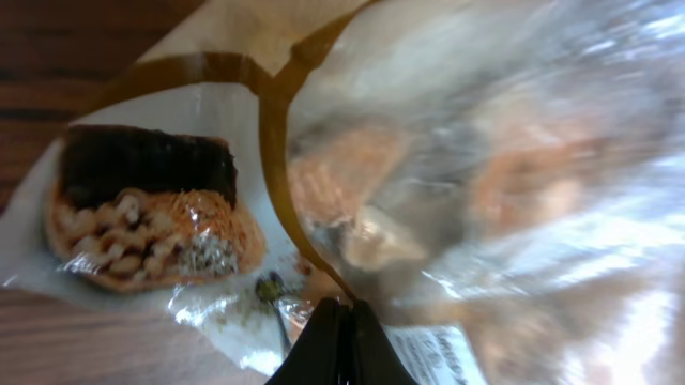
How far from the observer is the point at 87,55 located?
0.06m

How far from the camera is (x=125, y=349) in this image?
90mm

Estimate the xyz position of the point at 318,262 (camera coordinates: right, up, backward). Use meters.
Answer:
(-0.007, -0.018, -0.091)

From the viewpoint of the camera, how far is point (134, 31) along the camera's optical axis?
0.06 meters

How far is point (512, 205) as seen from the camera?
104 mm

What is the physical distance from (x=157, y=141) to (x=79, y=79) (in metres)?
0.02

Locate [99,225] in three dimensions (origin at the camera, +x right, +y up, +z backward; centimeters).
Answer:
(-5.1, -0.7, -7.2)

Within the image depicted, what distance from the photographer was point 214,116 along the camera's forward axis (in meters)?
0.07

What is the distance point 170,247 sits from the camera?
7.7 cm

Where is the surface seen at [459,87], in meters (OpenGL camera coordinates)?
(0.029, 0.027, -0.086)

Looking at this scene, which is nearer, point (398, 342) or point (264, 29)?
point (264, 29)

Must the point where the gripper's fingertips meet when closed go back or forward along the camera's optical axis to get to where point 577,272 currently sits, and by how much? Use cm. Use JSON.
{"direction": "forward", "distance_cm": 2.2}

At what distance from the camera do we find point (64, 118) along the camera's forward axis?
6.5 centimetres

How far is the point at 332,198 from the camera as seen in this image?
0.288 ft

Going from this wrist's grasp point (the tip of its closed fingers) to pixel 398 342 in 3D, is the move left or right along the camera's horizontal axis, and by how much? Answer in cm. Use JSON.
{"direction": "right", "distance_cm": 1.7}

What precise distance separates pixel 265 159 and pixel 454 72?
5.0cm

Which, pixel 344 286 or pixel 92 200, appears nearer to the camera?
pixel 92 200

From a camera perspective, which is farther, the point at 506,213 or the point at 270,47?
the point at 506,213

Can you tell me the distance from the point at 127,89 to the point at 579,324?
6.03 inches

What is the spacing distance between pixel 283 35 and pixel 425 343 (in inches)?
3.62

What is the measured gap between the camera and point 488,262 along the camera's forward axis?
0.349 feet

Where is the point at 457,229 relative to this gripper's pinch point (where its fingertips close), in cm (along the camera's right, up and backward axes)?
(3.4, 2.3, -0.5)

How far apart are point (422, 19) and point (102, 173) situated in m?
0.08

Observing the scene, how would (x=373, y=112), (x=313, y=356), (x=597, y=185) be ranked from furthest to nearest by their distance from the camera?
1. (x=597, y=185)
2. (x=373, y=112)
3. (x=313, y=356)

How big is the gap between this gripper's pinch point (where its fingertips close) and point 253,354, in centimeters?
2.7

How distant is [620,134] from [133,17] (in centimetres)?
13.3

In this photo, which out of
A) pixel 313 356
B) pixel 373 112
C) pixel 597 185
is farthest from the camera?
pixel 597 185
